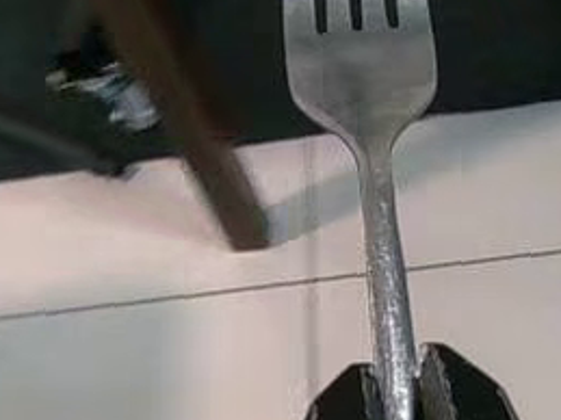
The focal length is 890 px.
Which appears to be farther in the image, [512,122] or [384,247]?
[512,122]

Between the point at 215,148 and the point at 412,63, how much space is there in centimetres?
61.1

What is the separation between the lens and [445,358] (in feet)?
0.301

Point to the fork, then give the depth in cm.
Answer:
(360, 83), 13.1 cm

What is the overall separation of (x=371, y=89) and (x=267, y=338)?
0.708 metres

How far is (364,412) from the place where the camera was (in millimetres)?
87

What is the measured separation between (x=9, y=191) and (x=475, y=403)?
978 millimetres

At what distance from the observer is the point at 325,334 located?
0.810m

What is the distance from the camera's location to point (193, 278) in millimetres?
880

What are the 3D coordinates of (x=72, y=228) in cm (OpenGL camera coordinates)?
(-21.9, -2.1, -95.3)

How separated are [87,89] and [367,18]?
0.891 meters

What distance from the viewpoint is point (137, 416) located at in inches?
32.22

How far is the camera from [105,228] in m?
0.942

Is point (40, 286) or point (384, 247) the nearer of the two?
point (384, 247)

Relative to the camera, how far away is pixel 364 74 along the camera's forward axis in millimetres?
132

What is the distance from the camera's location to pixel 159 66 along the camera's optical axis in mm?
641

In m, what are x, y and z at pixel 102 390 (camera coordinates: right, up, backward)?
(-0.168, -0.173, -0.841)

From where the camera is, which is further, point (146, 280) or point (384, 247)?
point (146, 280)
